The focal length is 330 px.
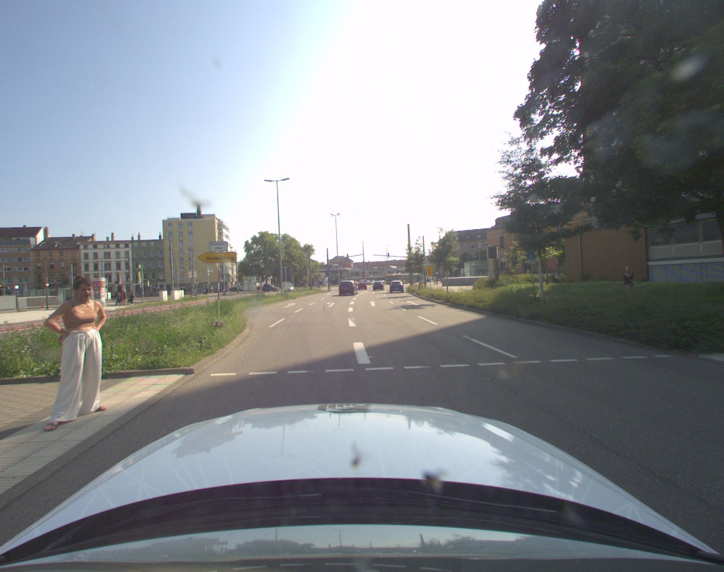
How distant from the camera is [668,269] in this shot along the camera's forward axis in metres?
25.3

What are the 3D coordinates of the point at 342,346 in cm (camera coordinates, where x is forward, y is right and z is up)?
(792, -51, -145)

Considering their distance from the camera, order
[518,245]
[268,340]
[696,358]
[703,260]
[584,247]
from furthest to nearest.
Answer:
[584,247] > [703,260] > [518,245] > [268,340] > [696,358]

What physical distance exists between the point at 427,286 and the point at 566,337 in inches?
1164

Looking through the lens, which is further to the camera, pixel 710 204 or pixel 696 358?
pixel 710 204

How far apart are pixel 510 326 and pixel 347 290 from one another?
27210 millimetres

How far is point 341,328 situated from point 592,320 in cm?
696

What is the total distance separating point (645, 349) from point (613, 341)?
92 cm

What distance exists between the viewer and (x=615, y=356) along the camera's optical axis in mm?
6593

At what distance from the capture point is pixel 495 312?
14205 millimetres

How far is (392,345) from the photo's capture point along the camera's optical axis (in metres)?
7.93

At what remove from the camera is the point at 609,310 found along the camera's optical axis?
864cm

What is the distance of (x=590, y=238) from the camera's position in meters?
30.0

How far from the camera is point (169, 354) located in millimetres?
6159

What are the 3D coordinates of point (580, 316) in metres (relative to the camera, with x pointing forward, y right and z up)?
(9.48, 5.97, -0.82)

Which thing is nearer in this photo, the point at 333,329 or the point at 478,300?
the point at 333,329

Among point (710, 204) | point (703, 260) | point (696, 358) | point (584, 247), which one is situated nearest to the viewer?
point (696, 358)

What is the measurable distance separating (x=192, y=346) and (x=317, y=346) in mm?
2722

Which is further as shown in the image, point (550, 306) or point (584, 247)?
point (584, 247)

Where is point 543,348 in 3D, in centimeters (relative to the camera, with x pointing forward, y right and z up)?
(742, 390, -134)

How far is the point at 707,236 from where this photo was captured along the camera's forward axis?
76.3 ft

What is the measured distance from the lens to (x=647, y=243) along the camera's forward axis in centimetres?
2622

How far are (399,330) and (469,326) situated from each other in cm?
246
